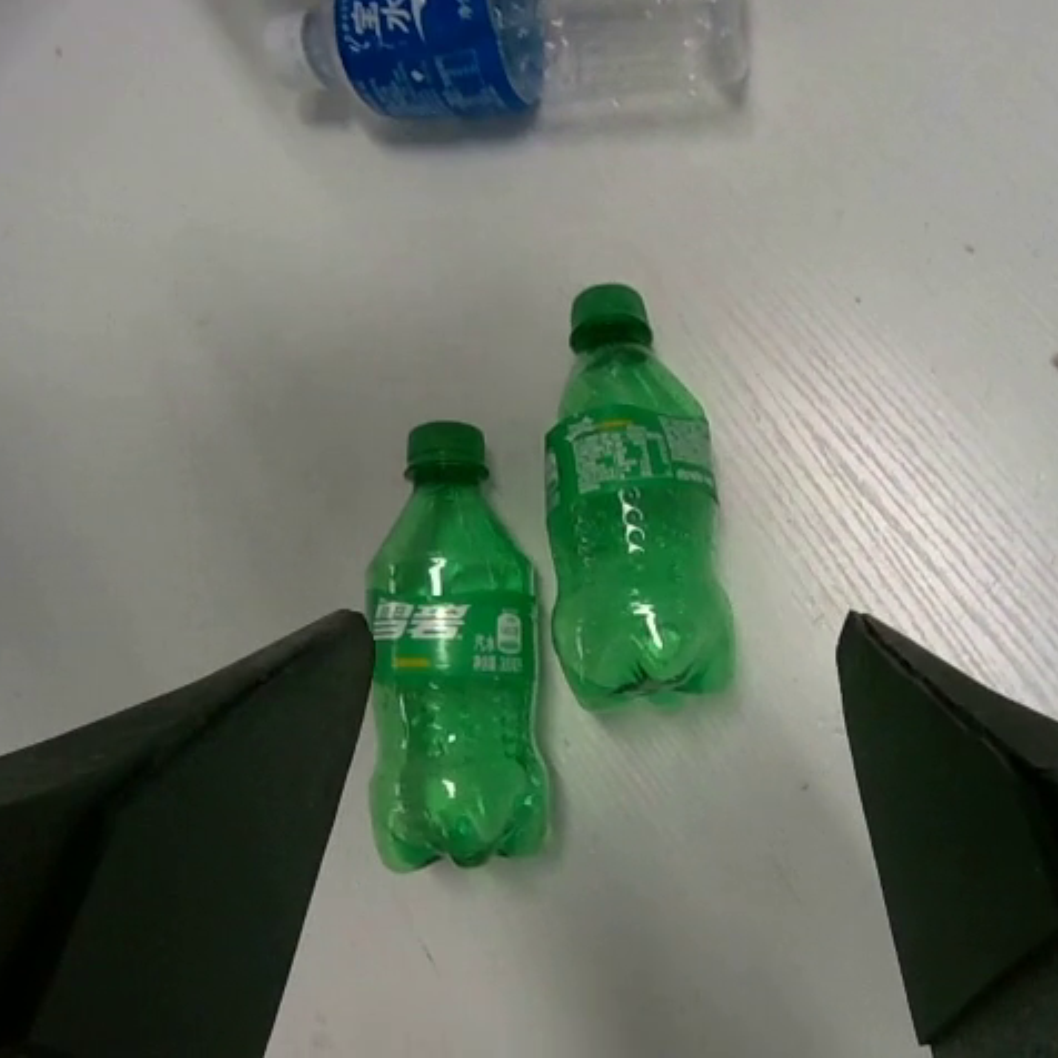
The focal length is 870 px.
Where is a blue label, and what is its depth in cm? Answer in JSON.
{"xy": [421, 52], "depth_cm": 34.6}
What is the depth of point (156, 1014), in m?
0.085
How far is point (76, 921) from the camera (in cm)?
7.2
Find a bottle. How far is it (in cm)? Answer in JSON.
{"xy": [458, 779], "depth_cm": 28.7}
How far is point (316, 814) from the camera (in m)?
0.126
